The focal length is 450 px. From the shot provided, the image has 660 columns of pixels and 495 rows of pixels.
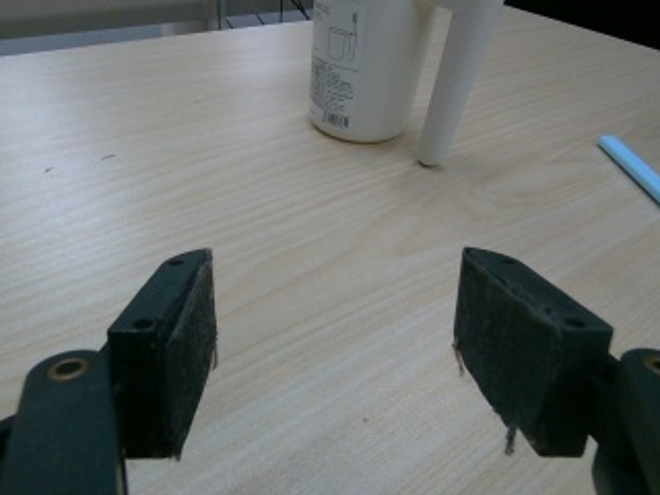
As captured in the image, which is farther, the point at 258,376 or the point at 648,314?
the point at 648,314

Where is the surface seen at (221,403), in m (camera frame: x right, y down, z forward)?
(-0.037, 0.052, 0.149)

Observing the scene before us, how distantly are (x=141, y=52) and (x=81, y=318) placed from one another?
316 millimetres

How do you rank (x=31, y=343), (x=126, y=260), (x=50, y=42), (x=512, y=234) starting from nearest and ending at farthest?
(x=31, y=343) → (x=126, y=260) → (x=512, y=234) → (x=50, y=42)

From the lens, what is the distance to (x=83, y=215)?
0.21 metres

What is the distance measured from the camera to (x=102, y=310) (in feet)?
0.56

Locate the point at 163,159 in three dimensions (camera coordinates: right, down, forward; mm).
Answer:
(-99, -52, 261)

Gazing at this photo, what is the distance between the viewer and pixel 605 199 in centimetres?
27.5

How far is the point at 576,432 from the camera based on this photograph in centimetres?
7.4

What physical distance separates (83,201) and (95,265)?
0.05 metres

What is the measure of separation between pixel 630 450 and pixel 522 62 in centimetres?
47.5

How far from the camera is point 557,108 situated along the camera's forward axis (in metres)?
0.38

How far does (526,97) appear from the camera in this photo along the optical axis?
38.9cm

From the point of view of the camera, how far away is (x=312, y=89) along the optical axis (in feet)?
0.94

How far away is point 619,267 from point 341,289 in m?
0.14

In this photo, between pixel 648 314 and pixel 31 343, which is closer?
pixel 31 343

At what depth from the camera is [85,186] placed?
233 millimetres
